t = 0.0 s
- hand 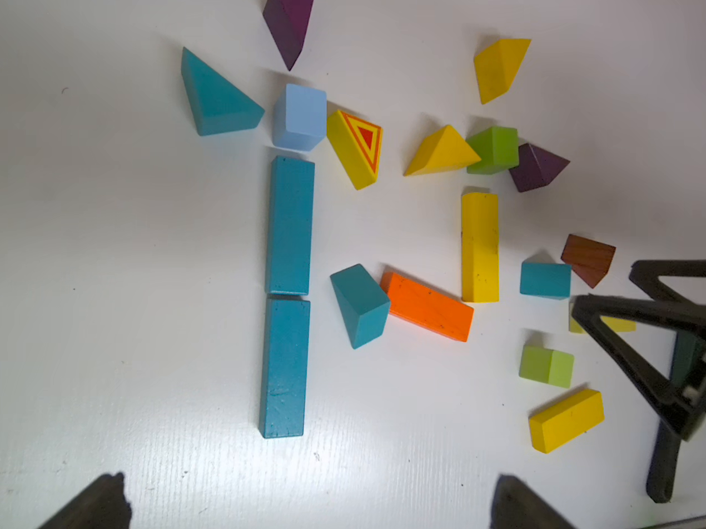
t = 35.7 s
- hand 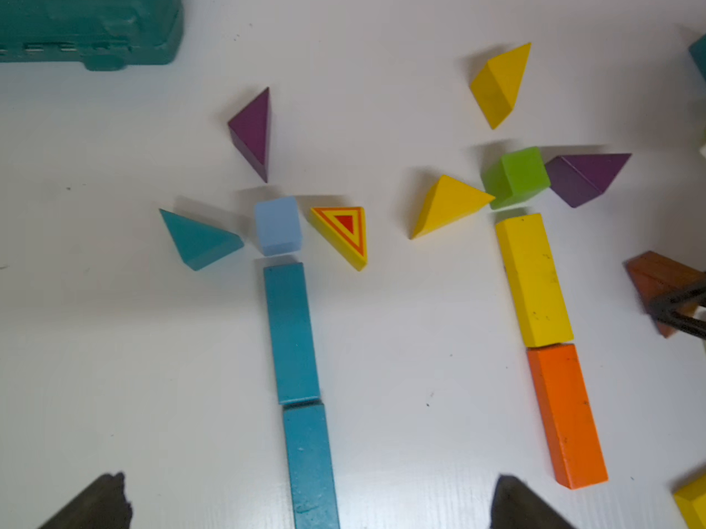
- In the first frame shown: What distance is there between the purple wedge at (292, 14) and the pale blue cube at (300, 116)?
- 2.5 inches
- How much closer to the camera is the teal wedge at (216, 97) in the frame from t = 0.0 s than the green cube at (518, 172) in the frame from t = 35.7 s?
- 1.5 inches
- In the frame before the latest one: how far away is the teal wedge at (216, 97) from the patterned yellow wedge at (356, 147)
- 3.9 inches
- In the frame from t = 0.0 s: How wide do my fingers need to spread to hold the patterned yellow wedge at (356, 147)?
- 1.4 inches
